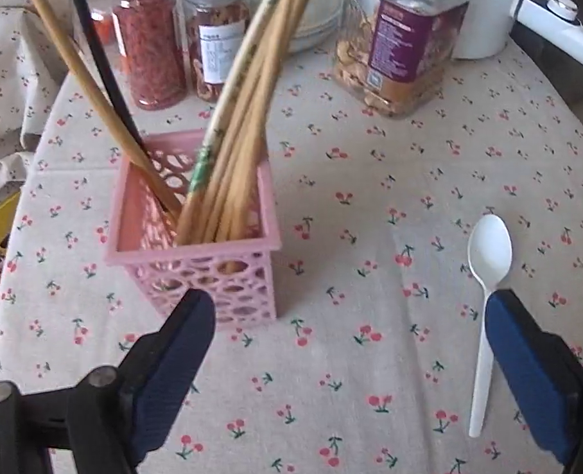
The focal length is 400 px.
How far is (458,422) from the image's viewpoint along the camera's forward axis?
0.20 metres

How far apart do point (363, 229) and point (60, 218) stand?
23.8 centimetres

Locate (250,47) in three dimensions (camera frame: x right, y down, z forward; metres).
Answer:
(-0.021, -0.088, 0.170)

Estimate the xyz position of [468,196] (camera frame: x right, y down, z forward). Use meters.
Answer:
(0.144, -0.032, 0.299)

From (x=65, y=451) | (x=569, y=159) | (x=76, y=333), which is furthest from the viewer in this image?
(x=569, y=159)

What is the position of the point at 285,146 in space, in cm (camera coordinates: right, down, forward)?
(-0.6, -7.5, 32.2)

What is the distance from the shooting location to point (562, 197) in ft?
0.98

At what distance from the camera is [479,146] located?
32.9 centimetres

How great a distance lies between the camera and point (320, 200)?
0.29 m

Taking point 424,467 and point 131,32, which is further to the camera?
point 131,32

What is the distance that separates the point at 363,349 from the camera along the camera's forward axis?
0.770 feet

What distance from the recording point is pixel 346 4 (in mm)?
301

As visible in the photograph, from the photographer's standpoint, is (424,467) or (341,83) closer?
(424,467)

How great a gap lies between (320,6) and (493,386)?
35.9cm

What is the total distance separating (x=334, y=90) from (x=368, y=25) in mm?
82

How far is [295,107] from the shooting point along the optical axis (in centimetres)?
34.7

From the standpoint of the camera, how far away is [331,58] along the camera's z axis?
0.39 m

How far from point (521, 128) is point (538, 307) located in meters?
0.20

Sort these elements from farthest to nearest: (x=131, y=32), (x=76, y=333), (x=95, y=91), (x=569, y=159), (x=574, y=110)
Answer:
(x=574, y=110) → (x=569, y=159) → (x=131, y=32) → (x=76, y=333) → (x=95, y=91)

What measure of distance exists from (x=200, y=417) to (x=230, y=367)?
37mm

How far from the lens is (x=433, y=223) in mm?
284

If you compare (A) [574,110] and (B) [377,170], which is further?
(A) [574,110]

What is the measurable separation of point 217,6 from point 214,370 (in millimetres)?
261
